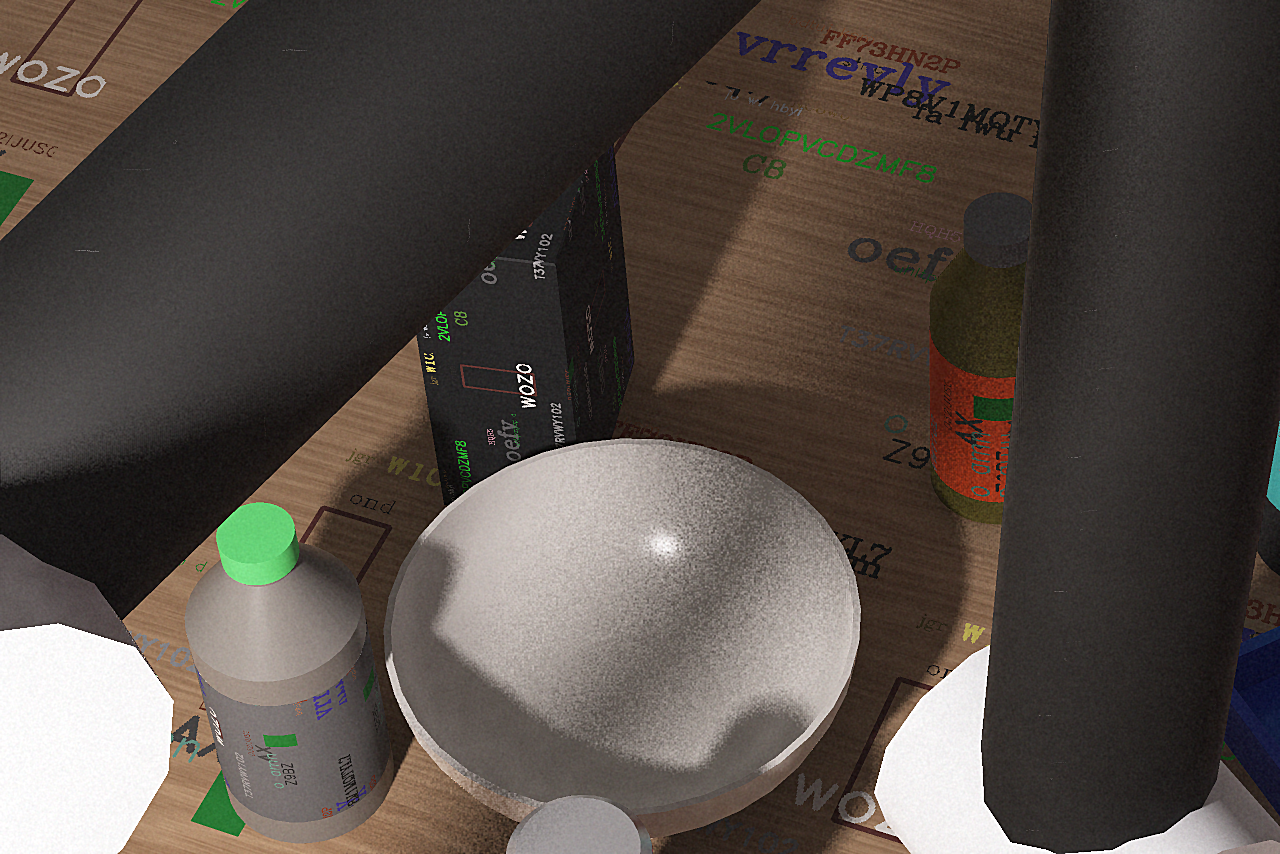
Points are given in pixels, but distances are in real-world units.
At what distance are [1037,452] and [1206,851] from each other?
0.187m

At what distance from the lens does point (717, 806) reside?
1376 millimetres

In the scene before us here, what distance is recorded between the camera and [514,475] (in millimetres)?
1487

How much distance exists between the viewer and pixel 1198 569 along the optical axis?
110.9 cm

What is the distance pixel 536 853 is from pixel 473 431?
28.7cm

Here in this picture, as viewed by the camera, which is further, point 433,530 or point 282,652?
point 433,530

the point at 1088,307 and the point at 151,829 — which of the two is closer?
the point at 1088,307

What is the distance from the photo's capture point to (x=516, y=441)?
1514mm

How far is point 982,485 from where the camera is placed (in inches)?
59.61

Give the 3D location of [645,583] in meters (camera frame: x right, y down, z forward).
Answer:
(0.002, 0.066, 1.508)

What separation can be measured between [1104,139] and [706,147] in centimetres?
71.8

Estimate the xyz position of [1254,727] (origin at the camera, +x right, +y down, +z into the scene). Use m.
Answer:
(0.245, 0.120, 1.419)

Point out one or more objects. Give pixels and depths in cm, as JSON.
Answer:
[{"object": "bottle", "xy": [977, 357], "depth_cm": 145.5}]

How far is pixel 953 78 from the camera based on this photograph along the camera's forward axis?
1.716m

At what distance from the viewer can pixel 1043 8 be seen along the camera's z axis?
68.67 inches

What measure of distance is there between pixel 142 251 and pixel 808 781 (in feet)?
2.365

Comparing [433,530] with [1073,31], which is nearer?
[1073,31]

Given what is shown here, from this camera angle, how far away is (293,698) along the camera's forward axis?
137.3 centimetres
